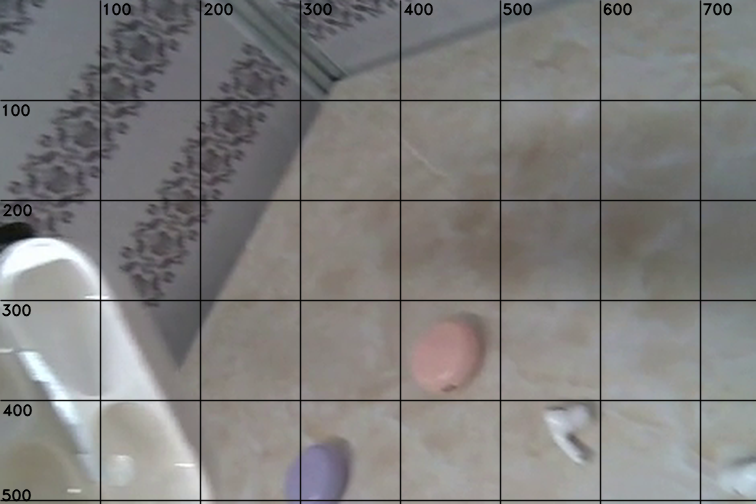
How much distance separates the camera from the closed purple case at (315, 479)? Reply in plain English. 16.8 inches.
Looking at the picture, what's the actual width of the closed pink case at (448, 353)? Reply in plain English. Looks like 1.9 inches.
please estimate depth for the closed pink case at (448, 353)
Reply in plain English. I'd estimate 15.5 inches.
